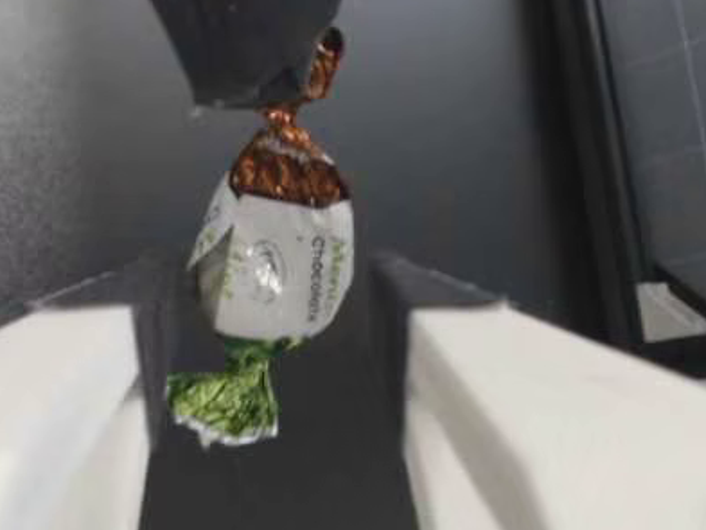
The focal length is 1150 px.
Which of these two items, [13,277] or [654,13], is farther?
[654,13]

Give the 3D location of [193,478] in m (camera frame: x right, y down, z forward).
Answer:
(-0.062, 0.083, 0.439)

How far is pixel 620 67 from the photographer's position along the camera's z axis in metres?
0.666

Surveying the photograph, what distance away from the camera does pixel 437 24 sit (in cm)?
59.7

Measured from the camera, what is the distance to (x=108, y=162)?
1.454 ft

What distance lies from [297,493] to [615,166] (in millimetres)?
278

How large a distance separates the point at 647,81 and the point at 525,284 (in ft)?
0.483

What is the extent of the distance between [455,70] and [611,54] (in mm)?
115

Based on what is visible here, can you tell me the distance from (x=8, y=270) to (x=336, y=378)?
0.163m

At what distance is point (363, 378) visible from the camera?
517 millimetres

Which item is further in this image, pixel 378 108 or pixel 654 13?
pixel 654 13

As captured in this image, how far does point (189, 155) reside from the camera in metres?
0.474

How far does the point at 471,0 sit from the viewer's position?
620 millimetres

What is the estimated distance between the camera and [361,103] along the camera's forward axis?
54.5 cm

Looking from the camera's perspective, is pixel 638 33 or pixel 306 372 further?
pixel 638 33

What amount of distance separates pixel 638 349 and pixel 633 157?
109mm

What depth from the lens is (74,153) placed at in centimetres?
43.3

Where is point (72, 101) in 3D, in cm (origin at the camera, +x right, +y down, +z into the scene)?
(-10.8, -6.3, 43.8)

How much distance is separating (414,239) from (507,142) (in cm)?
10.1

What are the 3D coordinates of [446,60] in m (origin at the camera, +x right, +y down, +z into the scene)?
(0.048, -0.106, 0.597)

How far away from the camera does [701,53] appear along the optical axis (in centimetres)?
64.7

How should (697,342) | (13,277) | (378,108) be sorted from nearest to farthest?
(13,277), (378,108), (697,342)

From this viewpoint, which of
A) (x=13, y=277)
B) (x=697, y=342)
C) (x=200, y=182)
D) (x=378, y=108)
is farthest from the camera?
(x=697, y=342)
